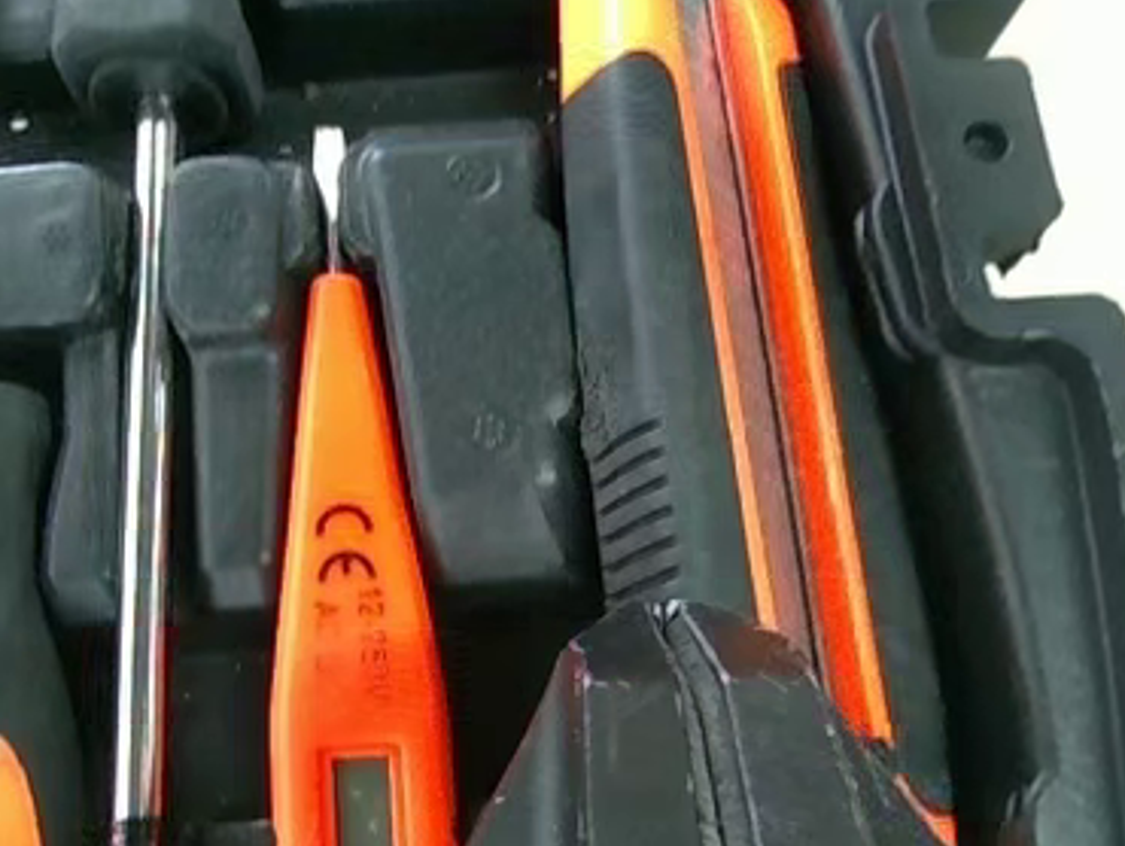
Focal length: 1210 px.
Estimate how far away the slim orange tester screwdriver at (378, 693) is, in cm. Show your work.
Physical size ≈ 1.6 cm
Endpoints: (270, 697), (441, 691)
Size in the image = sqrt((441 - 270)^2 + (697 - 691)^2) = 171 px
Distance = focal length * physical size / size in the image = 1210 * 1.6 / 171 = 11.3 cm
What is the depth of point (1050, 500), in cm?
11.8
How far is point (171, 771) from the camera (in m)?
0.12
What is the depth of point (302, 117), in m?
0.15
